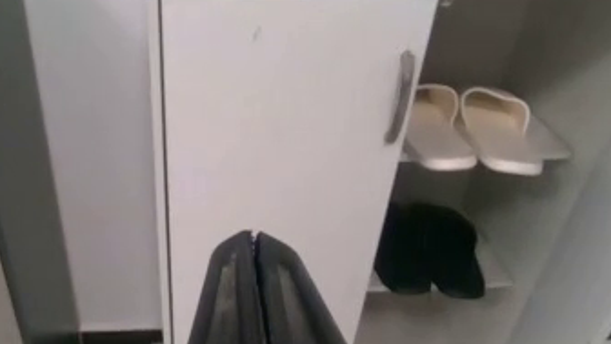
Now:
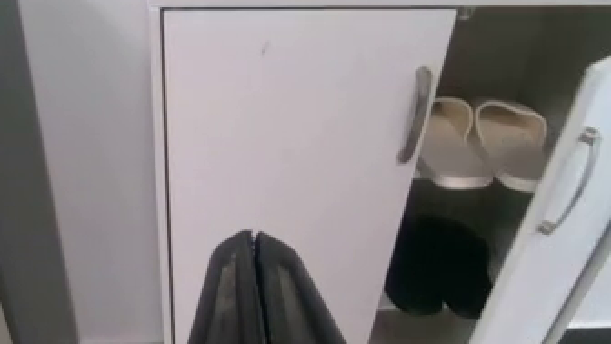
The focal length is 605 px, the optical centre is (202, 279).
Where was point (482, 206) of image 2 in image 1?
[468, 188]
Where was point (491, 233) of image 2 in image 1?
[478, 215]
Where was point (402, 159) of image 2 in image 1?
[389, 140]
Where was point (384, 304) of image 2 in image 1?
[374, 286]
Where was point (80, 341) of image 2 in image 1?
[81, 326]
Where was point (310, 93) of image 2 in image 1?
[300, 77]
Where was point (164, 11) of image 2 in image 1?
out of view
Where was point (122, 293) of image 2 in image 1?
[122, 279]
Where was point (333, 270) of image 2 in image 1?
[324, 249]
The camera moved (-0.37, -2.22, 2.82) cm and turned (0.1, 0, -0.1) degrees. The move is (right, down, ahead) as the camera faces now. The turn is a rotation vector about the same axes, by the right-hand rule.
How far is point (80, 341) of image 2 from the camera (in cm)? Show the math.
Same point in image 1: (81, 326)
Lens distortion: small
With the camera's turn undone = (81, 326) rotated by (-0.1, 0, 0.1) degrees = (81, 327)
Shift in y = 327 - 341 = -14 px
Pixels from centre = 327 - 279 = 48 px
Depth = (focal length × move down - pixels from centre × move ahead) / shift = (605 × (-2.22) - 48 × 2.82) / (-14) = (-1343.1 - 135.36) / (-14) = -1478.46 / (-14) = 105.6 cm
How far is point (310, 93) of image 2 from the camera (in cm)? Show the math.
Same point in image 1: (300, 77)
Lens distortion: small
With the camera's turn undone = (300, 77) rotated by (-0.1, 0, 0.1) degrees = (300, 78)
Shift in y = 78 - 93 = -15 px
Pixels from centre = 78 - 279 = -201 px
Depth = (focal length × move down - pixels from centre × move ahead) / shift = (605 × (-2.22) - (-201) × 2.82) / (-15) = (-1343.1 - (-566.82)) / (-15) = -776.28 / (-15) = 51.8 cm
